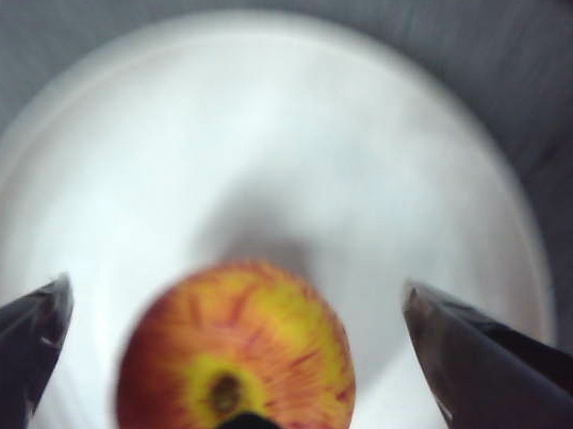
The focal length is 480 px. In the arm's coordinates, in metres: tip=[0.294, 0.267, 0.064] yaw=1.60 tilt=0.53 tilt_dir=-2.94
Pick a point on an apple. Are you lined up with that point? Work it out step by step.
Apple: at (238, 365)
Going straight down, the gripper lands at: (240, 291)
Offset right in the picture: about 0.002 m
Offset up in the picture: about -0.017 m
Picture right, in the arm's axes = (cos(yaw), sin(yaw)) = (cos(1.60), sin(1.60)) = (-0.029, 1.000)
Picture up, in the arm's axes = (-sin(yaw), cos(yaw)) = (-1.000, -0.029)
Move = offset right * picture right + offset up * picture up = 0.002 * (-0.029, 1.000) + (-0.017) * (-1.000, -0.029) = (0.017, 0.002) m
New position = tip + move = (0.294, 0.267) + (0.017, 0.002) = (0.311, 0.269) m
Length of the move = sqrt(0.017^2 + 0.002^2) = 0.017 m
Lined up (within 0.02 m)? 0.017 < 0.02, so yes
